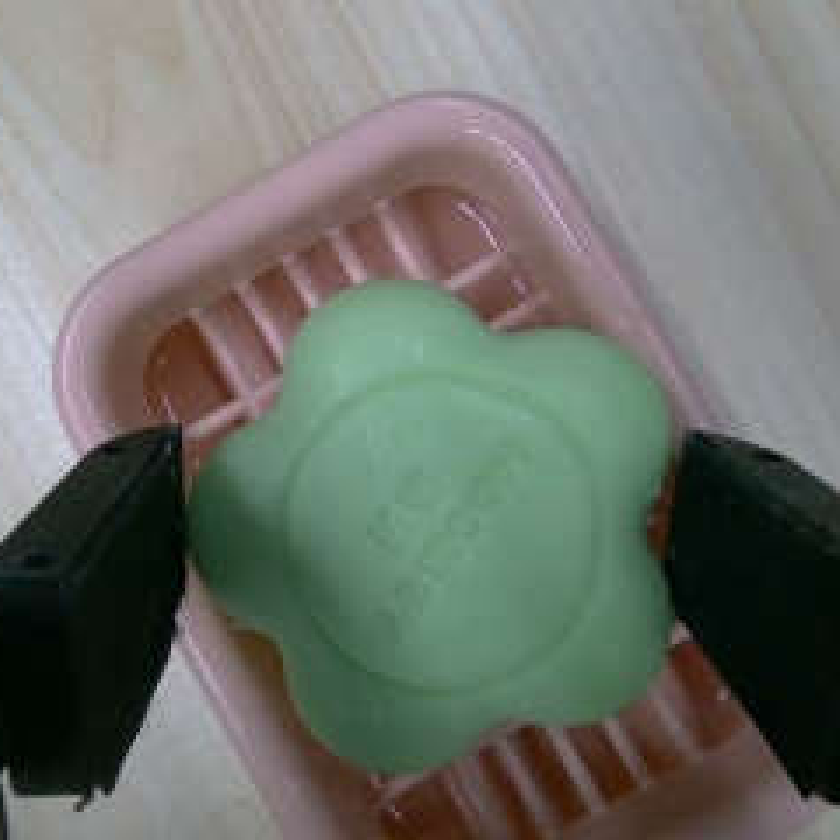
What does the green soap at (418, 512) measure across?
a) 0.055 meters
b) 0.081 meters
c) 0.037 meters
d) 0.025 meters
a) 0.055 meters
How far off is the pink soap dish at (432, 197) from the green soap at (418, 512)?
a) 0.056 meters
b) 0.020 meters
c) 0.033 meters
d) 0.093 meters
a) 0.056 meters
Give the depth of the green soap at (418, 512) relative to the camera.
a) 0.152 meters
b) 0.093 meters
b) 0.093 meters
